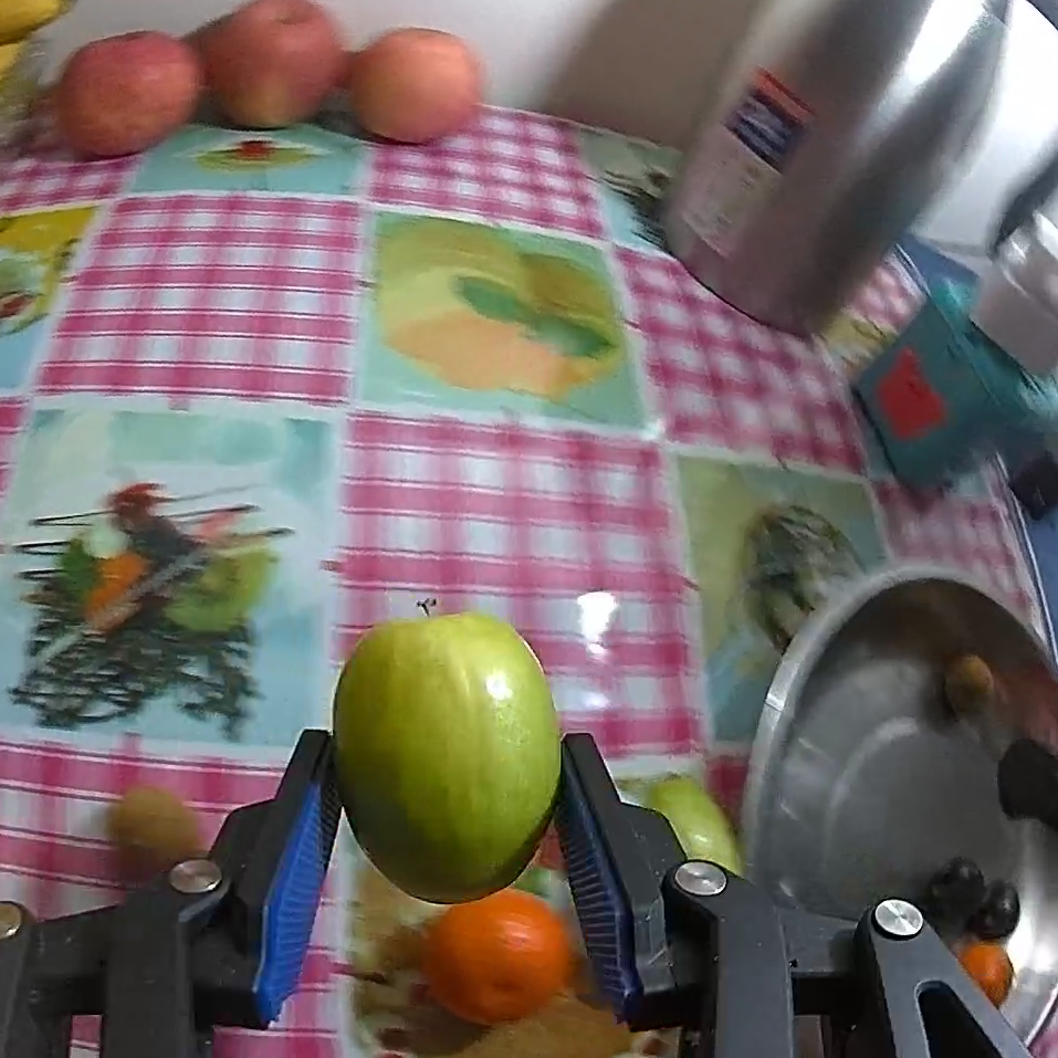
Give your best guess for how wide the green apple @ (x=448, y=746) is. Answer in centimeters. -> about 3.5 cm
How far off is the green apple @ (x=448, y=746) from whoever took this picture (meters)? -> about 0.097 m
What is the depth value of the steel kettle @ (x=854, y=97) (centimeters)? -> about 19.5 cm
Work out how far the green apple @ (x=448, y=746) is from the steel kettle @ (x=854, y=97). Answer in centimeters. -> about 30.2 cm
